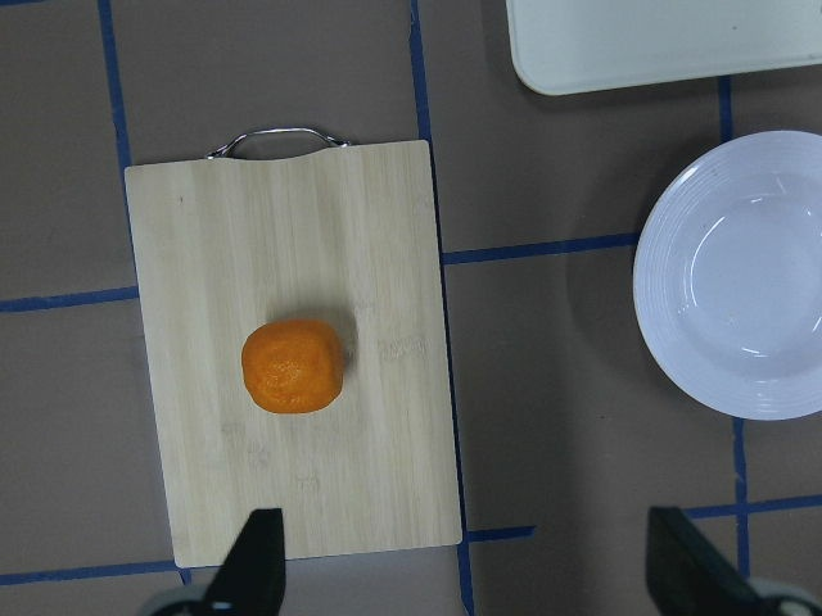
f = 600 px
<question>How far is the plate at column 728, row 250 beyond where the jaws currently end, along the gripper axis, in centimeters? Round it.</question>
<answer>33 cm</answer>
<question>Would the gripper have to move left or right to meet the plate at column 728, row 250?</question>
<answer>right</answer>
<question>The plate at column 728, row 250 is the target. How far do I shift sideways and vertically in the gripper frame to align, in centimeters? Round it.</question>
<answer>right 24 cm / up 7 cm</answer>
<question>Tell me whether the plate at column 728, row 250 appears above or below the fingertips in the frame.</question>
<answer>above</answer>
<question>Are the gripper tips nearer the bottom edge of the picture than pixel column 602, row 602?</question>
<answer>no</answer>
